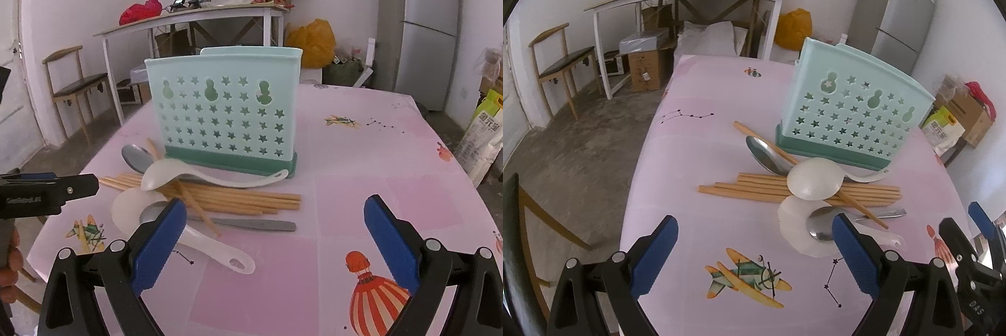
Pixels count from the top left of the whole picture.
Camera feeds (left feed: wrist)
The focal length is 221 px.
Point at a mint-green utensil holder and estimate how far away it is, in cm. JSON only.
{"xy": [224, 113], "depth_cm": 23.7}
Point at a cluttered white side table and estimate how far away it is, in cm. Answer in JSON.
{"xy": [212, 14], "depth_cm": 89.7}
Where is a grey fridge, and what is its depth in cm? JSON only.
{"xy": [419, 17], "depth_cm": 123.6}
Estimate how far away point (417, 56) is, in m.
1.398
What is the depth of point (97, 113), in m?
1.513
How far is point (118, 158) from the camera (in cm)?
28.3
